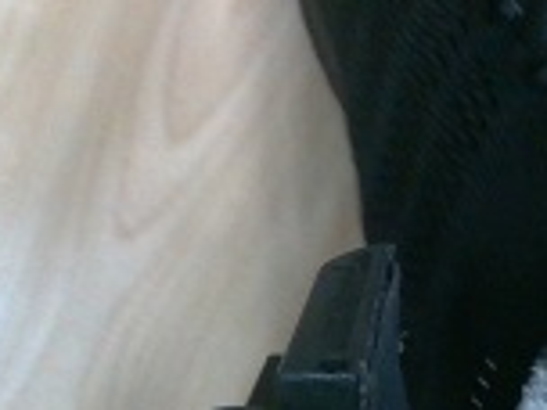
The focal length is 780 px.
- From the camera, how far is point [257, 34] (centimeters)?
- 22.3 centimeters
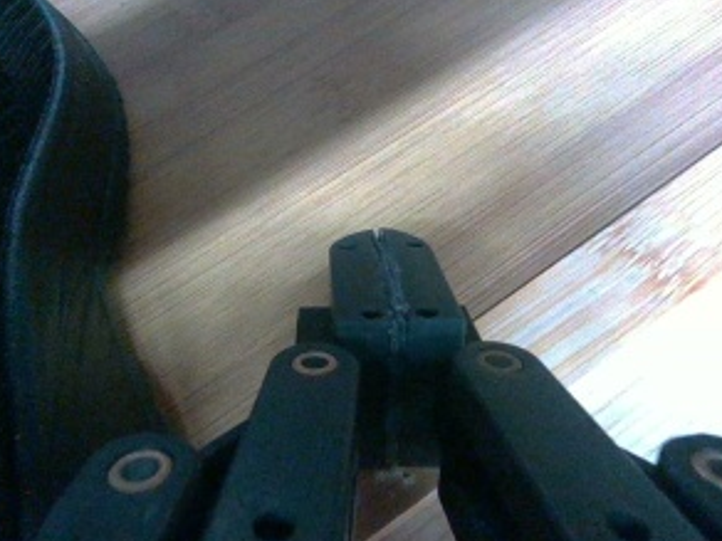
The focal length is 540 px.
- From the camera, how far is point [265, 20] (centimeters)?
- 16.6 centimeters
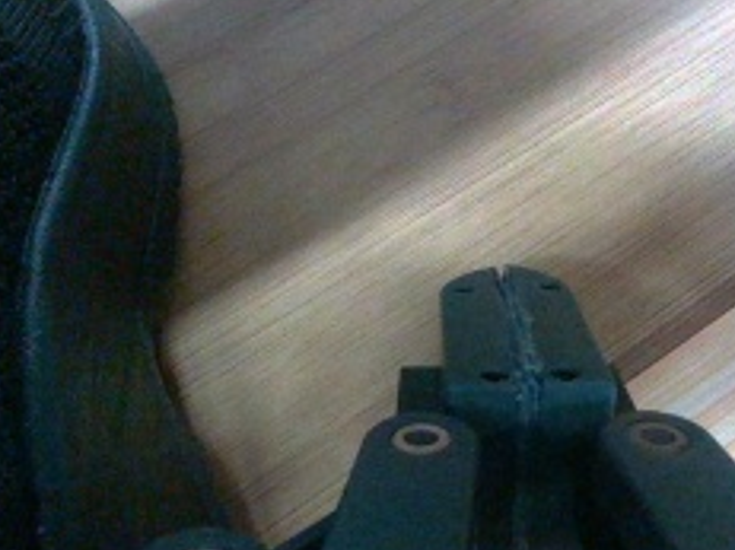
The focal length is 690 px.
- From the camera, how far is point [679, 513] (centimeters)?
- 5.7 centimeters
